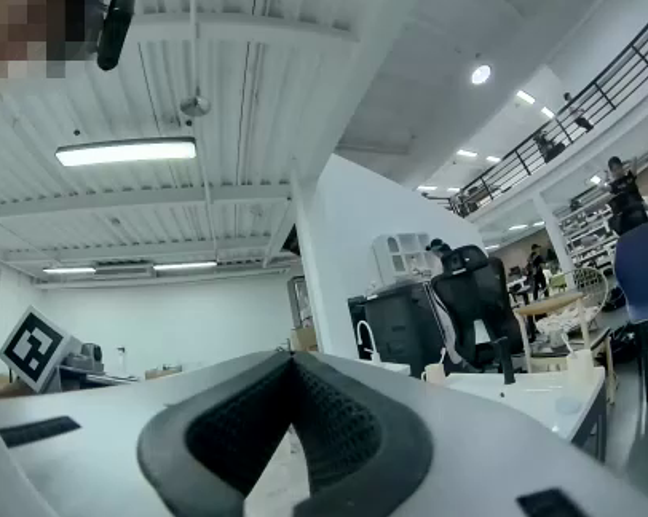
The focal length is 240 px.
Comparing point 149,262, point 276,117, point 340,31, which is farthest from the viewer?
point 149,262

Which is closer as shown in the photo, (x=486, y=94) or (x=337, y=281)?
(x=337, y=281)

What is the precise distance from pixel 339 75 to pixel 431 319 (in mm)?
2055

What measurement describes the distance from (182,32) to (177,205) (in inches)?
78.12

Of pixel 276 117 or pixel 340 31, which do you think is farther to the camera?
pixel 276 117

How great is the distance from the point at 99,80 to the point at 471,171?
8358mm

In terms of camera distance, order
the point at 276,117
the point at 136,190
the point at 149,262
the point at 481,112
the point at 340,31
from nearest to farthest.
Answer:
the point at 340,31 < the point at 276,117 < the point at 136,190 < the point at 149,262 < the point at 481,112

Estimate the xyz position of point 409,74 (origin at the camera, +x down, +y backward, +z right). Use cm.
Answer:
(-418.8, -459.2, 210.7)

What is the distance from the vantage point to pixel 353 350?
2169 millimetres

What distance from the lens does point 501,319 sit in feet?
4.795

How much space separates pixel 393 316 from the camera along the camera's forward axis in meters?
2.020

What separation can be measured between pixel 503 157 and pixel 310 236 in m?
6.426

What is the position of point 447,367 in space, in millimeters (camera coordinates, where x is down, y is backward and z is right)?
(933, -1911, 1056)

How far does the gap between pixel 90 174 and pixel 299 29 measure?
249.6 cm

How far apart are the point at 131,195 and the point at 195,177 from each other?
0.824 m

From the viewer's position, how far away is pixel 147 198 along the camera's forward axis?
228.3 centimetres

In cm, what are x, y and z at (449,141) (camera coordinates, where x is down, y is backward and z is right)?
(-328.6, -620.1, 370.7)

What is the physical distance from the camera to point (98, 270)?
359.0cm

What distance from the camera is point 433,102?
550.2cm

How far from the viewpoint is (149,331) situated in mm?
4107

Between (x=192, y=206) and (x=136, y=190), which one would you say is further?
(x=192, y=206)

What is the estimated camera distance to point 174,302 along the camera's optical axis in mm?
4450

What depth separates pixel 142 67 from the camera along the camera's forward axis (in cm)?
107.4
